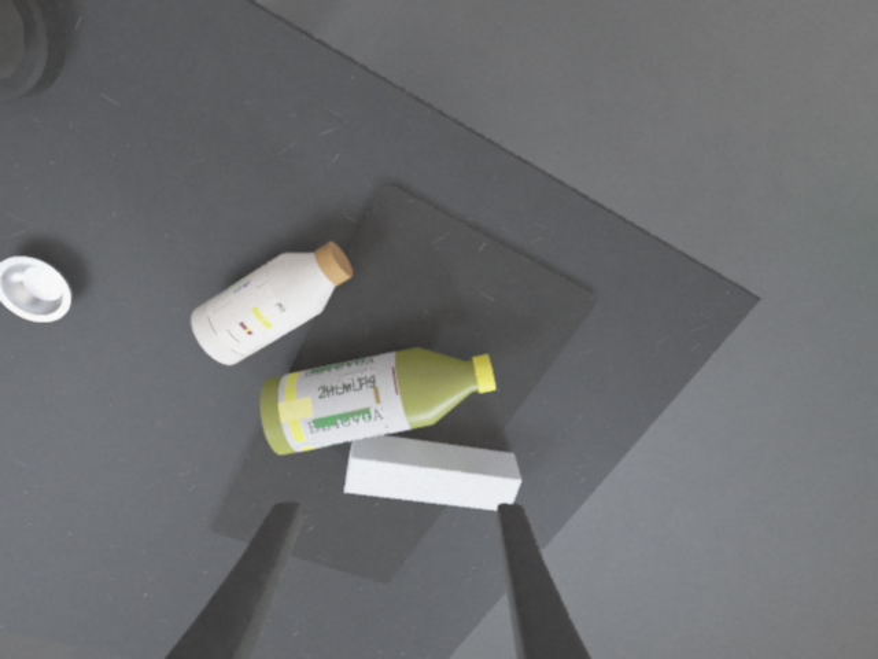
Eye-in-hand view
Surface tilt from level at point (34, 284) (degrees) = 1
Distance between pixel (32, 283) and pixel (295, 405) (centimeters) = 22.9
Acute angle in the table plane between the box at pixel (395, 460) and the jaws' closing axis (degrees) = 13
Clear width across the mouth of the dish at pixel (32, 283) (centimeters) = 4.4
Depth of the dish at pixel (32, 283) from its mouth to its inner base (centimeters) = 1.4
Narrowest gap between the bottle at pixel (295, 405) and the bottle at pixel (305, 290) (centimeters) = 2.7
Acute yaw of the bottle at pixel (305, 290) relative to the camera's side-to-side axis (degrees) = 31
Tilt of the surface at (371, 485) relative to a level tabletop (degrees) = 0
